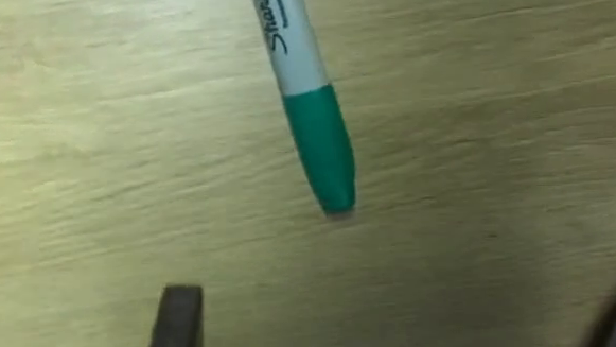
What depth would a depth sensor at the camera report for the marker near [291, 39]?
Maybe 31 centimetres.

How far is the spot at [419, 107] located from the marker near [291, 39]?
Around 7 centimetres.

Would you say the spot at [380, 240] lies more than 50 centimetres from where the camera is?
no

The spot at [544, 265] — depth?
About 36 centimetres from the camera.

If I'm looking through this camera, how far away is the spot at [91, 341]?
It's roughly 34 centimetres from the lens.

